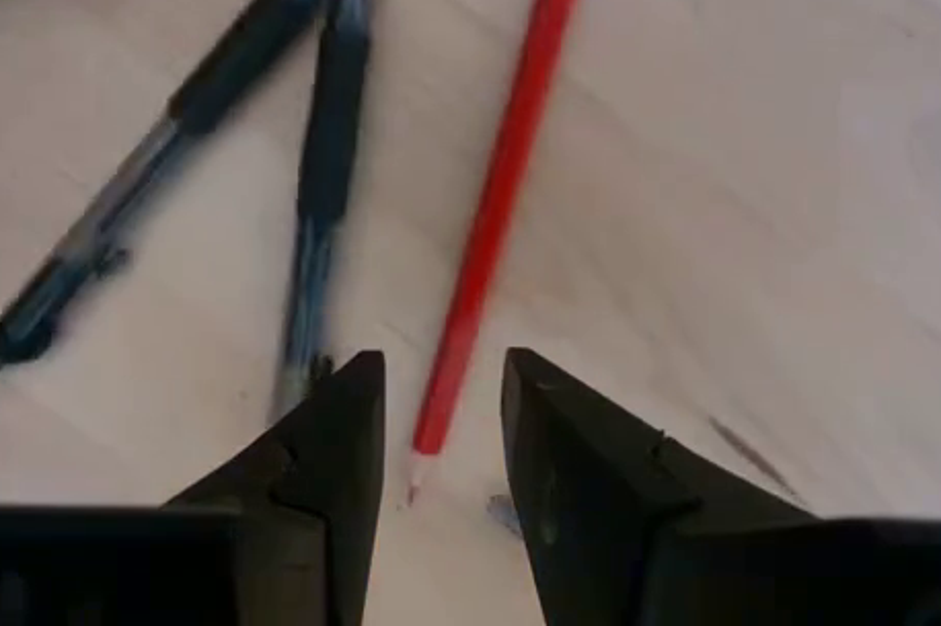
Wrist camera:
lateral and vertical TCP move to the black pen at pixel (346, 33): left by 1.9 centimetres, then up by 5.3 centimetres
required lateral move for the red pencil: right
forward reach from the gripper tips to the red pencil: 4.8 centimetres
axial distance tip to the black pen at pixel (346, 33): 5.1 centimetres
